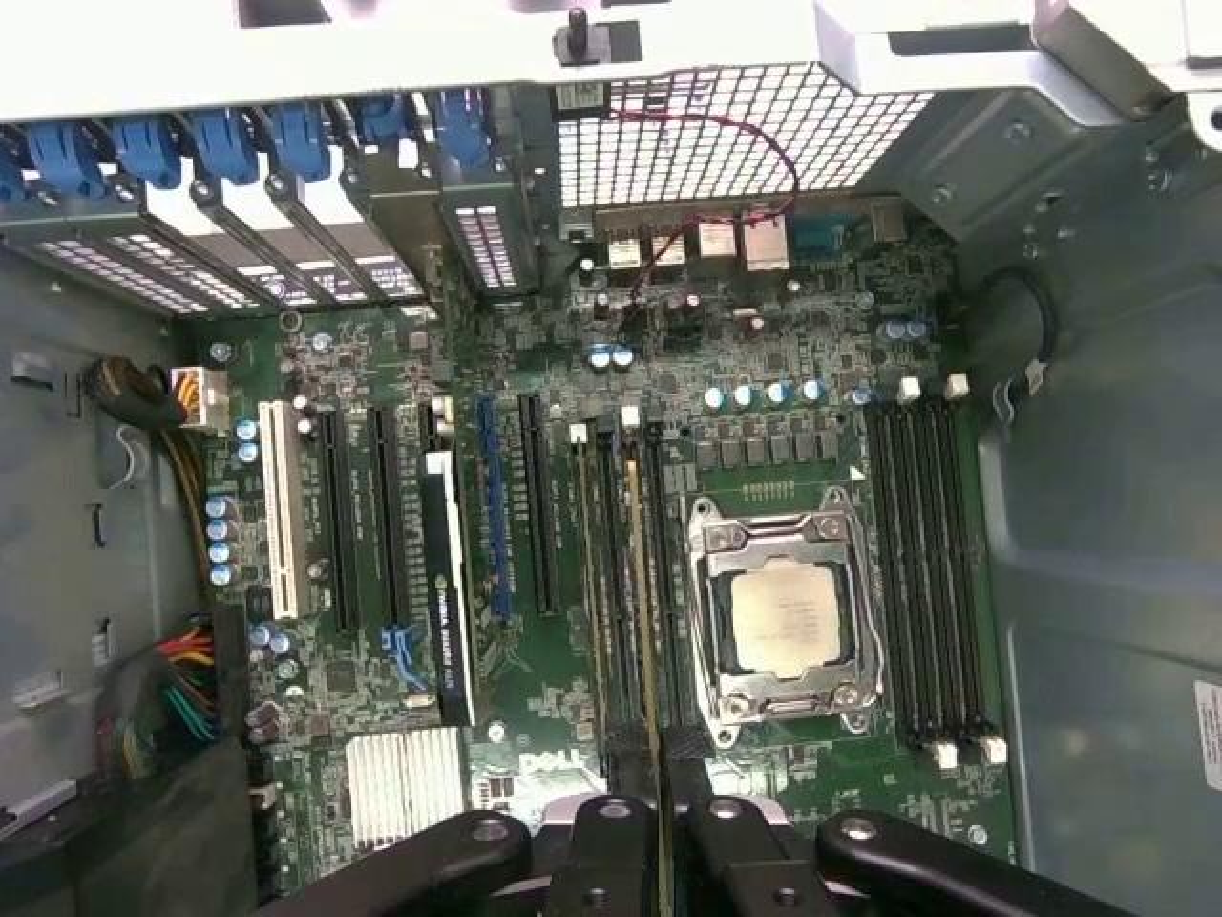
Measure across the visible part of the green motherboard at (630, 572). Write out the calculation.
Actual size ≈ 26.6 cm
Opposite edges: (245, 616), (890, 543)
Size in pixels = sqrt((890 - 245)^2 + (616 - 543)^2) = 649 px
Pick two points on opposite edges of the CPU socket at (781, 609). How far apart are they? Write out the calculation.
Actual size ≈ 8.3 cm
Opposite edges: (771, 516), (794, 717)
Size in pixels = sqrt((794 - 771)^2 + (717 - 516)^2) = 202 px
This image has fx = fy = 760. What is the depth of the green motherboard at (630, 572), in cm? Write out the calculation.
Distance from the camera = focal length * actual size / size in pixels = 760 * 26.6 / 649 = 31.1 cm
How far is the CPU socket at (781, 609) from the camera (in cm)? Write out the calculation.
Distance from the camera = focal length * actual size / size in pixels = 760 * 8.3 / 202 = 31.2 cm
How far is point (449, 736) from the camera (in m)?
0.300
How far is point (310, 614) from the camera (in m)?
0.307
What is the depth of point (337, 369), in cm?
31.3
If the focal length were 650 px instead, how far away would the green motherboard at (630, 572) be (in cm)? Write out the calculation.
Distance from the camera = focal length * actual size / size in pixels = 650 * 26.6 / 649 = 26.6 cm
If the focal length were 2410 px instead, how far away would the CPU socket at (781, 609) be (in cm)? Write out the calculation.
Distance from the camera = focal length * actual size / size in pixels = 2410 * 8.3 / 202 = 99.0 cm
